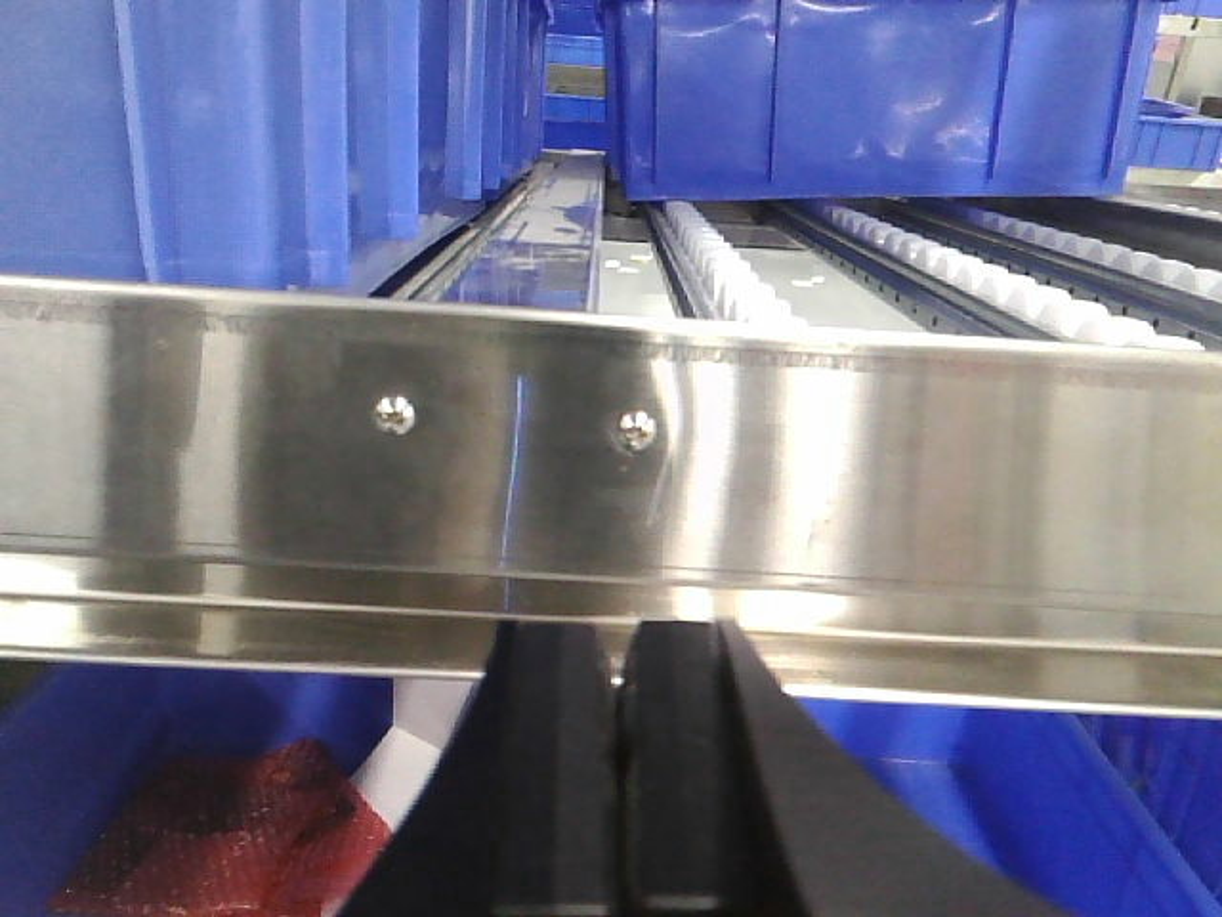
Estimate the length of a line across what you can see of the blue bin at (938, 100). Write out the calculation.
Actual size ≈ 44.2 cm
Edges: (611, 100), (1142, 100)
Size in pixels = 1142 − 611 = 531 px
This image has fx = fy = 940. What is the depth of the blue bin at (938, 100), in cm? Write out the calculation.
Depth = focal length × actual size / size in pixels = 940 × 44.2 / 531 = 78.2 cm
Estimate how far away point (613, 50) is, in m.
0.816
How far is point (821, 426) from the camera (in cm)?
22.3
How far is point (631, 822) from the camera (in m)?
0.078
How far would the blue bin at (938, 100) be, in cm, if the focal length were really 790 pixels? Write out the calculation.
Depth = focal length × actual size / size in pixels = 790 × 44.2 / 531 = 65.8 cm
